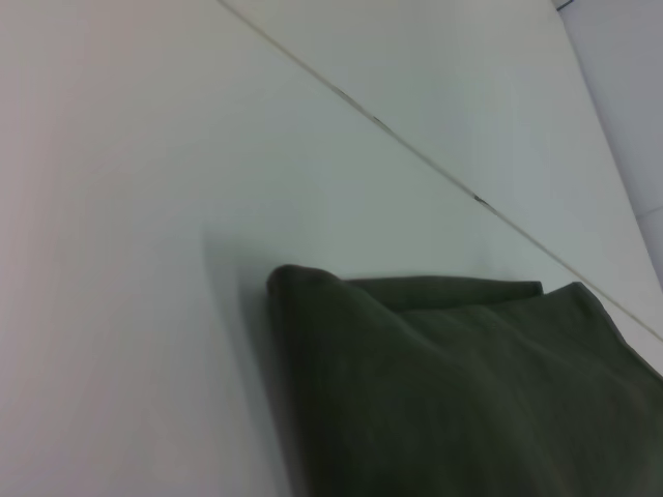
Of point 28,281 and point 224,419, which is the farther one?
point 224,419

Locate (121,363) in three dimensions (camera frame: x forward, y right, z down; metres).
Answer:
(0.162, -0.052, 0.028)

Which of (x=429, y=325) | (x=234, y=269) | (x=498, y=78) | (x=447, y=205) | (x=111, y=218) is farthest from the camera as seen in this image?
(x=498, y=78)

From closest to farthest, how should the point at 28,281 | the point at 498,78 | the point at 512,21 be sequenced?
the point at 28,281, the point at 498,78, the point at 512,21

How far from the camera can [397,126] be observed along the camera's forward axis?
36.2 cm

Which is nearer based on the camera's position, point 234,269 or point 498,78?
point 234,269

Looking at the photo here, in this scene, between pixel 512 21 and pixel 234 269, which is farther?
pixel 512 21

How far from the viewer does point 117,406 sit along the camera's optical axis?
15.6 centimetres

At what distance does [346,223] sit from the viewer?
0.275m

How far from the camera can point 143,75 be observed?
21.3cm

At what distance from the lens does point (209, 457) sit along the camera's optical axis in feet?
0.559

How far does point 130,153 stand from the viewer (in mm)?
194

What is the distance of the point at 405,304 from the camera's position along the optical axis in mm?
280

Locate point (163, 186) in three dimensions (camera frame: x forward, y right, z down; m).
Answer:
(0.198, -0.050, -0.021)

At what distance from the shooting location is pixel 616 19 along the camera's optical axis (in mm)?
915

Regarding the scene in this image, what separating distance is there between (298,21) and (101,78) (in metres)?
0.146

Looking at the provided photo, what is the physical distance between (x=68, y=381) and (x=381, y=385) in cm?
9.3

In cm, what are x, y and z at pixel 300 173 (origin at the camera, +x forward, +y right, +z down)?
(26.3, -1.0, -3.3)

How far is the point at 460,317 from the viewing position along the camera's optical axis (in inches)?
11.02

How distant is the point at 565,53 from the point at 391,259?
2.340 ft

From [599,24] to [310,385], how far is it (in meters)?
0.917

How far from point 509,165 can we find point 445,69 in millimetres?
92

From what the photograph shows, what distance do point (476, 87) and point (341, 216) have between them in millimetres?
281
